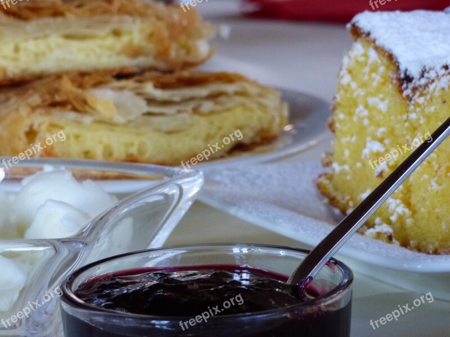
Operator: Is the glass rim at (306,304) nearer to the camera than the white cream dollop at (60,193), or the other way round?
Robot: The glass rim sits closer.
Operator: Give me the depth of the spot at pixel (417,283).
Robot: I'd say 30.4 cm.
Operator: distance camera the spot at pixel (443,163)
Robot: Depth: 32.6 cm.
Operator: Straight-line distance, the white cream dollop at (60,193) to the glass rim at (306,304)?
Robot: It's about 12.0 cm.
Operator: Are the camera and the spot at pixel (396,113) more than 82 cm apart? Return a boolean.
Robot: False
